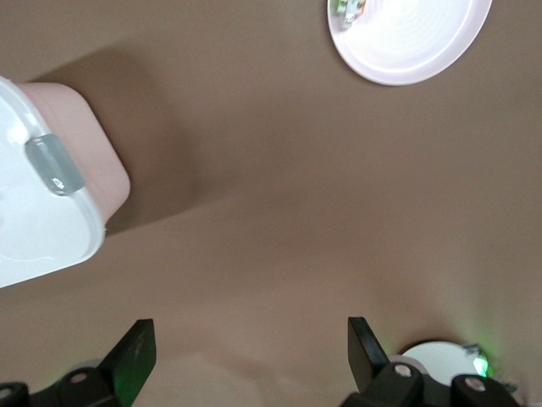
When the point at (116, 364) and the point at (66, 97) are compared by distance to the camera, the closer is the point at (116, 364).
When the point at (311, 357) and the point at (410, 144) are compared by distance to the camera, the closer is the point at (410, 144).
When the point at (274, 83) and the point at (207, 214) are compared by distance to the camera, the closer is the point at (274, 83).
Along the camera's viewing axis, the point at (198, 112) is 46.8 cm out.
